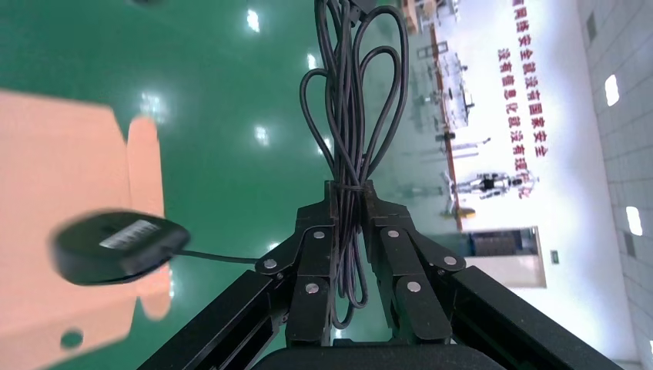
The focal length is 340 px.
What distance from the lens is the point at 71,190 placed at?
16.20 inches

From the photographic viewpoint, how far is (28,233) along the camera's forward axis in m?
0.38

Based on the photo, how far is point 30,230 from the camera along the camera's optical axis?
377 mm

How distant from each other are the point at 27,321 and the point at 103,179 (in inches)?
7.06

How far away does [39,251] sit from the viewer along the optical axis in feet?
1.26

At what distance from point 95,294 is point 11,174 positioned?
170mm

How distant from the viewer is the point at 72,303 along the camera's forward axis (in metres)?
0.41

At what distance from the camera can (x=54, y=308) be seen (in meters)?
0.39

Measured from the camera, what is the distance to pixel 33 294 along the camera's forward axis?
37.6 centimetres

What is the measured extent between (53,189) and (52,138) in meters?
0.06

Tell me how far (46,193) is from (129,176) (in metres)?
0.10

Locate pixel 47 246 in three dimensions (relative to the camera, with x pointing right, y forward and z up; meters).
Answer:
(-0.329, 0.389, -0.067)

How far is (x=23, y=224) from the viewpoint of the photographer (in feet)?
1.22

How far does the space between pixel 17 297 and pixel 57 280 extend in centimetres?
3.7

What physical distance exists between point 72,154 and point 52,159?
2.3 centimetres

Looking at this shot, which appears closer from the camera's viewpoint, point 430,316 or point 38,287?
point 430,316

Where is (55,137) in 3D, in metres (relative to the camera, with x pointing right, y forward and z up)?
(-0.333, 0.404, 0.062)

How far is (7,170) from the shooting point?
36.4cm

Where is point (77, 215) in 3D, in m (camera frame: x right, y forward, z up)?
(-0.314, 0.415, -0.033)
